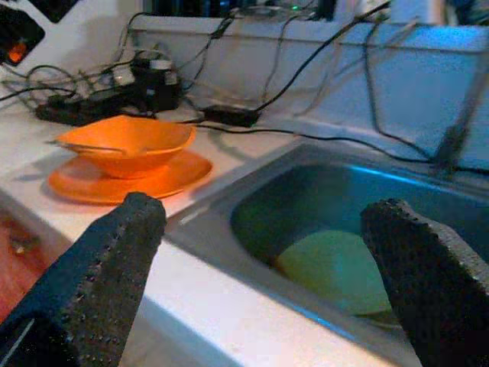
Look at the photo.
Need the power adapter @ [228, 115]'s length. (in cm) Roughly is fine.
14 centimeters.
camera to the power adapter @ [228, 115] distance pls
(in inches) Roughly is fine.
28 inches.
